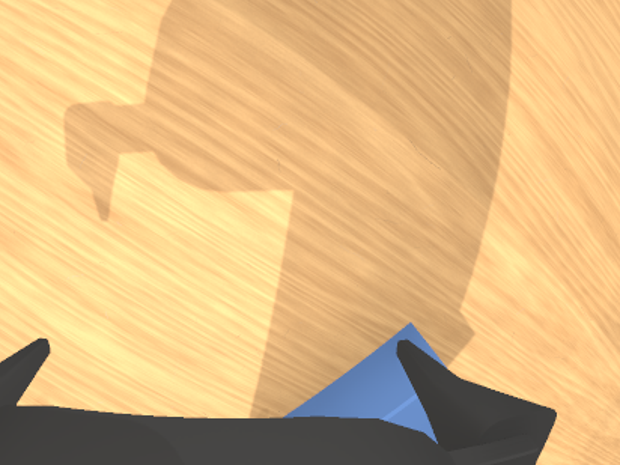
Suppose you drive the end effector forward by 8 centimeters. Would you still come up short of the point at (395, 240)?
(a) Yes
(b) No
(b)
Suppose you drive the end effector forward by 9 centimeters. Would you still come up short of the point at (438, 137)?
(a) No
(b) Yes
(a)
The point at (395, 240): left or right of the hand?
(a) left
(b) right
(b)
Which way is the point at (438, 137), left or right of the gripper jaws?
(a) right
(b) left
(a)
